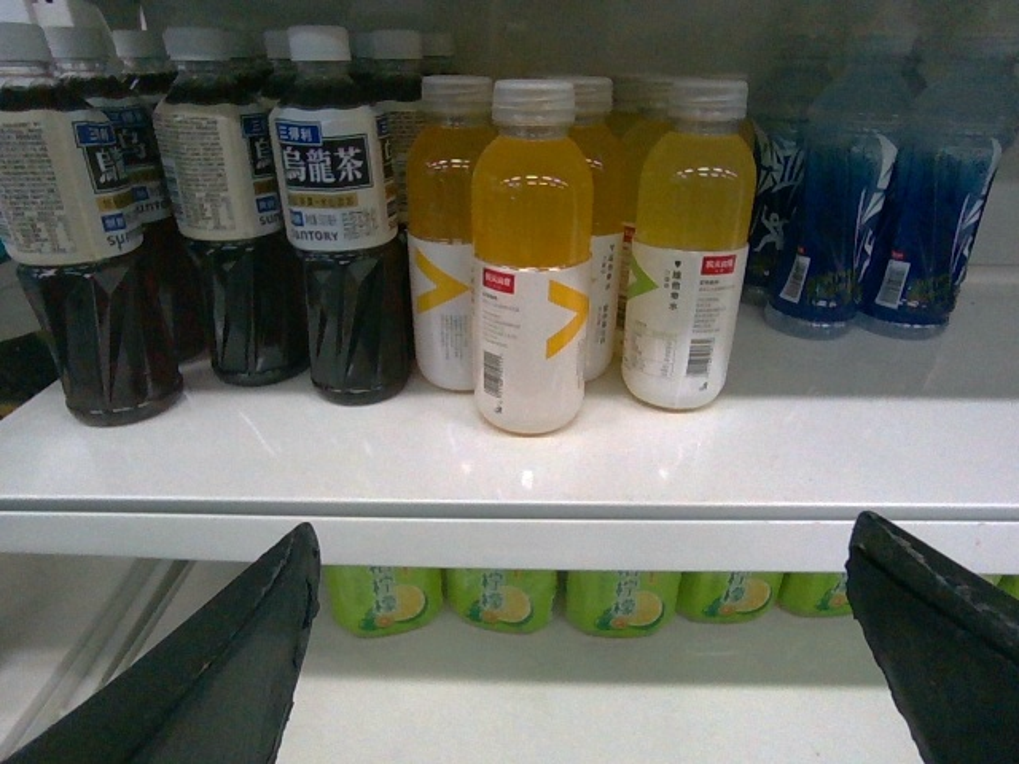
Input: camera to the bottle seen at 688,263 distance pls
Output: About 35.2 centimetres.
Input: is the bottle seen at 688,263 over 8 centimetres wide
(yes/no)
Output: No.
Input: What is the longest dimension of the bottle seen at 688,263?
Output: About 18.5 centimetres.
